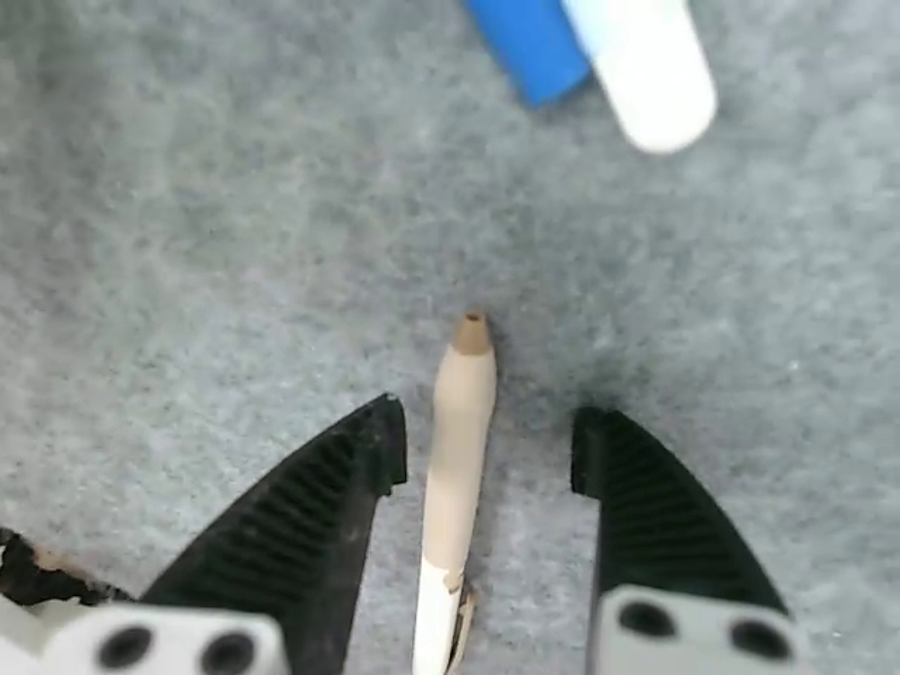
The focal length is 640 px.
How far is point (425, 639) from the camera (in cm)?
16.6
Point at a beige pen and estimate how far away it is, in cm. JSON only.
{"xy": [467, 373], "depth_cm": 11.3}
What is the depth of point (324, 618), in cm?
8.8
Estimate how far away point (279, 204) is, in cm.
10.5
